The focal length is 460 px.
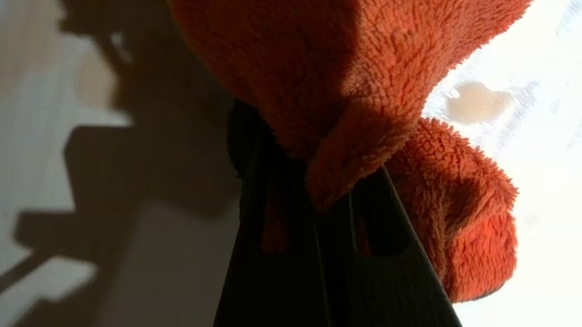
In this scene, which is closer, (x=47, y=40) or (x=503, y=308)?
(x=47, y=40)

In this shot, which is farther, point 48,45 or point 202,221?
point 202,221

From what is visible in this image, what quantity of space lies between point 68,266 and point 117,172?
0.148 feet

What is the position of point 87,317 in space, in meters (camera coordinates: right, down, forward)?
(-0.082, 0.061, 0.186)

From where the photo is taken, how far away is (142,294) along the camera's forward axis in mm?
183

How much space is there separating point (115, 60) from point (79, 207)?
0.188 ft

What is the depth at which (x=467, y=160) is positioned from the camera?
12.5 cm

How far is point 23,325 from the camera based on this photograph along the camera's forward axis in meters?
0.187

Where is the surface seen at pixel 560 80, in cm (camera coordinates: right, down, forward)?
(9.1, -2.8, 15.9)

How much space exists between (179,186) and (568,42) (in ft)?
0.462

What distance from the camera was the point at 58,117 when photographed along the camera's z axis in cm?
15.7

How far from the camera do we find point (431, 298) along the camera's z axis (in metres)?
0.076

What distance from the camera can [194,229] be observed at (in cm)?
17.3

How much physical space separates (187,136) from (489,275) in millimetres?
105

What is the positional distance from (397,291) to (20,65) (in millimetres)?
142

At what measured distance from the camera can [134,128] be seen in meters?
0.159

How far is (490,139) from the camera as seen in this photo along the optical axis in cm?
16.4

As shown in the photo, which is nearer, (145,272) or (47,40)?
(47,40)

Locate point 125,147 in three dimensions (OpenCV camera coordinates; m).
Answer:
(-0.058, -0.006, 0.161)

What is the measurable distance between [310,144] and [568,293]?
14.6 cm

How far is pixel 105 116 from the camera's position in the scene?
15.7 cm
